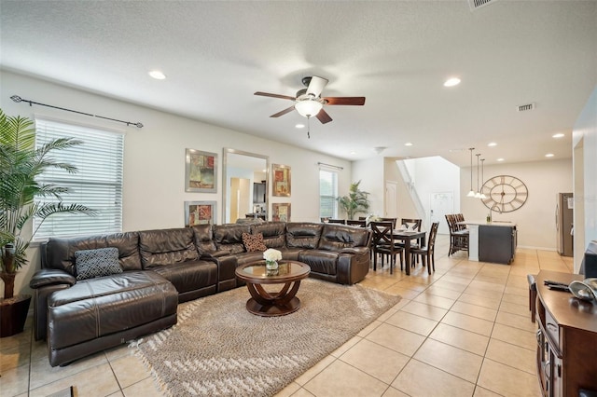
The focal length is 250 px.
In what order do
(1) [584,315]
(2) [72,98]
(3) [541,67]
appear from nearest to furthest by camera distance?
(1) [584,315], (3) [541,67], (2) [72,98]

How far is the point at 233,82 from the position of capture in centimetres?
308

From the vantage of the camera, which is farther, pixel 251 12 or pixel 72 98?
pixel 72 98

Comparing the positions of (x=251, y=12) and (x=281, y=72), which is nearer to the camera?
(x=251, y=12)

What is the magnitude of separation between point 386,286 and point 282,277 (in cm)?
204

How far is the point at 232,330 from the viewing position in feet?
8.57

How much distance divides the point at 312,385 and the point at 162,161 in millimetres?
3856

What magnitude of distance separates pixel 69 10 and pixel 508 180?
1094 centimetres

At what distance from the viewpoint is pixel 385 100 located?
357 centimetres

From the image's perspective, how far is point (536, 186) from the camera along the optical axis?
7984mm

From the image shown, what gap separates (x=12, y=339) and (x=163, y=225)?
6.71 feet

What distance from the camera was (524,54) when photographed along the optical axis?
243 centimetres

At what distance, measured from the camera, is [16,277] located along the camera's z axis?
2934 mm

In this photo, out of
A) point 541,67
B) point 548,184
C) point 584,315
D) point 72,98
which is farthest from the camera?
point 548,184

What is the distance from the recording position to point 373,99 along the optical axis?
354 cm

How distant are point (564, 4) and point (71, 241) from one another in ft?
17.0

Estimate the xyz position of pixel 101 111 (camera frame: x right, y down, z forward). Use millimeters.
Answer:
(-2786, -1232, 3562)

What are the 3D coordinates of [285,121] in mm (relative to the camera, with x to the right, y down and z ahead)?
(-228, -1395, 4574)

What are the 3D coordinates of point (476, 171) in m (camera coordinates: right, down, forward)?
(6.31, -0.94, 8.96)

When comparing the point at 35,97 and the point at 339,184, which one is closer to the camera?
the point at 35,97

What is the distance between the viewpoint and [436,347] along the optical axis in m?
2.37

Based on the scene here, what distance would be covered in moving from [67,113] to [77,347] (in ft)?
9.56

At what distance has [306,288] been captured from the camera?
3900mm
